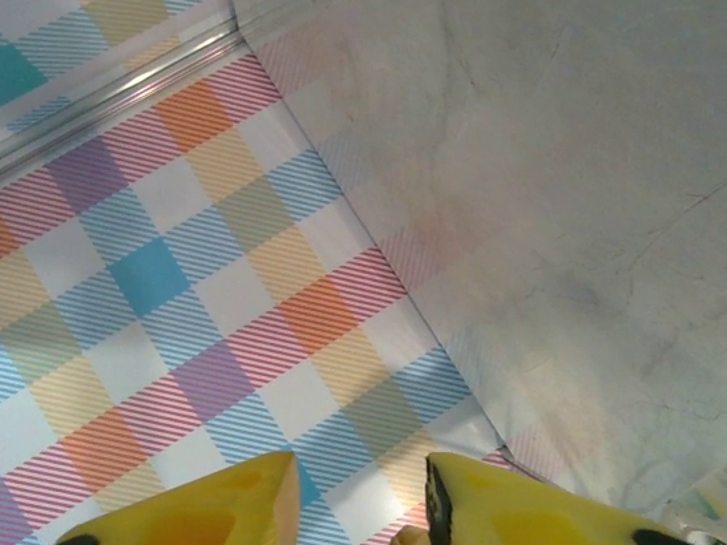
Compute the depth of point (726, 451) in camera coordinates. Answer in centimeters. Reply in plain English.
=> It's about 26.0 cm away.
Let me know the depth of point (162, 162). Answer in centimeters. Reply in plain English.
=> Around 76.2 cm.
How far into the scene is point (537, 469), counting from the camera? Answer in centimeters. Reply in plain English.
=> Somewhere near 62.4 cm.
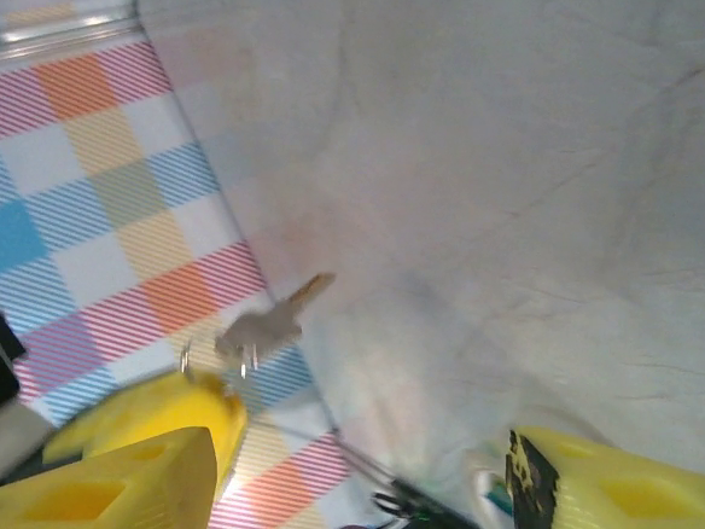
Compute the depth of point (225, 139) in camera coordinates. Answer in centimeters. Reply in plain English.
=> It's about 58.4 cm away.
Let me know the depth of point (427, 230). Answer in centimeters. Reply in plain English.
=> Around 29.8 cm.
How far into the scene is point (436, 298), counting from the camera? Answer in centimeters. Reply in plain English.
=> Somewhere near 32.5 cm.
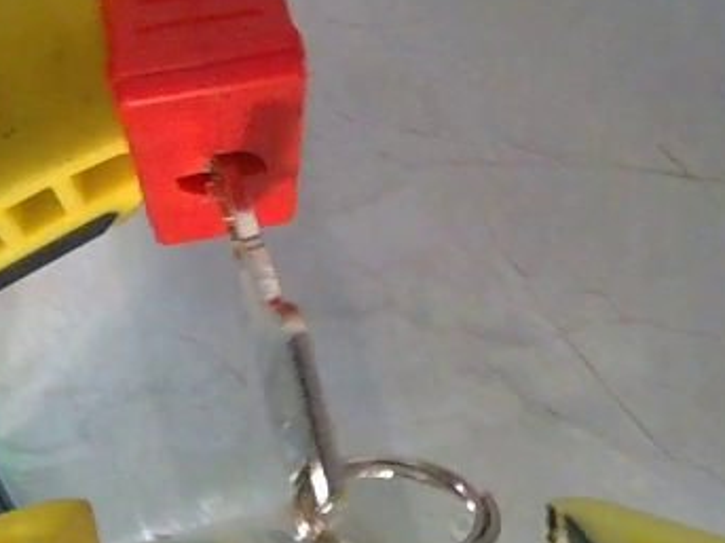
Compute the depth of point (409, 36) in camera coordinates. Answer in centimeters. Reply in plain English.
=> It's about 19.6 cm away.
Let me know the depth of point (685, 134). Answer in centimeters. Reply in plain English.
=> Around 15.0 cm.
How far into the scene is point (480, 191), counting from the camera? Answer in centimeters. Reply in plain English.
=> Somewhere near 18.3 cm.
